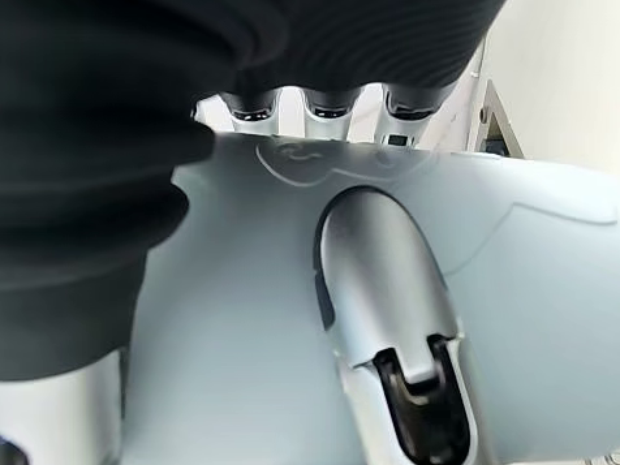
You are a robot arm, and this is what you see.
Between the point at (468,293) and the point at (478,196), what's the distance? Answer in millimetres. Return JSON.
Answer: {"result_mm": 23}
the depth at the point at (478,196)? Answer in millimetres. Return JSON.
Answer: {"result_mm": 97}
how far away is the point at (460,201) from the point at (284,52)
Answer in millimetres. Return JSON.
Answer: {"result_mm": 50}
